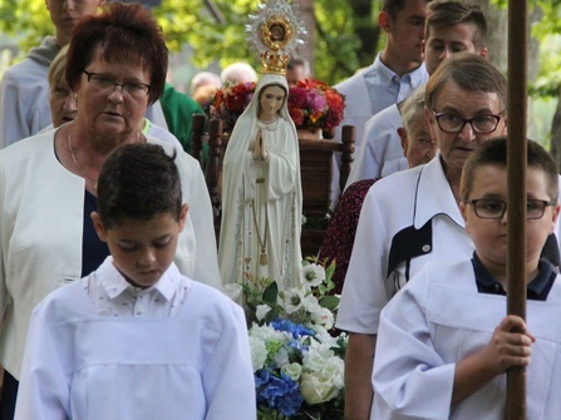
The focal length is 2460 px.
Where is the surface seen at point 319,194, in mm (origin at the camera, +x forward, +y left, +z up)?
(10606, -168, 65)

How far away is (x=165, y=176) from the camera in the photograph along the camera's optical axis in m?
6.03

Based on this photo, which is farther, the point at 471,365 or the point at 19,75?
the point at 19,75

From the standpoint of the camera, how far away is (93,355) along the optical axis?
5918 mm

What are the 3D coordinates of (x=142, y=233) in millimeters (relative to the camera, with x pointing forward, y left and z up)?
(5903, 331, -57)

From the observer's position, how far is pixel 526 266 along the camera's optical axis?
19.2 feet

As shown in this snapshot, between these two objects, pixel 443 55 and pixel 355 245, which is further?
pixel 443 55

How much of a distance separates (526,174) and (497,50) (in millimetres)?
23785

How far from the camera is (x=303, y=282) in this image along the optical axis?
8.96 metres

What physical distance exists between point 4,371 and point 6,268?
0.37m

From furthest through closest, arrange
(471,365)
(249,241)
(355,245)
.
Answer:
(249,241) > (355,245) > (471,365)

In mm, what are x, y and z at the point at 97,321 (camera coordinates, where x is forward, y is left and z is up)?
(5955, 442, -270)

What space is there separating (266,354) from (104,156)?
1.14 metres

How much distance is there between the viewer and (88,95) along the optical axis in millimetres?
6983

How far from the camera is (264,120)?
9504mm

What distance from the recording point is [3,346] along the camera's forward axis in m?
7.10

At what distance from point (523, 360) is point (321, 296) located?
3.35 meters

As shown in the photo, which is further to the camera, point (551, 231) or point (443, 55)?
point (443, 55)

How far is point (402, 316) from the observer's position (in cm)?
616

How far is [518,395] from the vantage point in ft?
18.7

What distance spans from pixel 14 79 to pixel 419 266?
3.81 m

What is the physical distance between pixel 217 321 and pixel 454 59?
1.50 m

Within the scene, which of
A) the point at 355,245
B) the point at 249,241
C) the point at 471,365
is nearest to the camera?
the point at 471,365
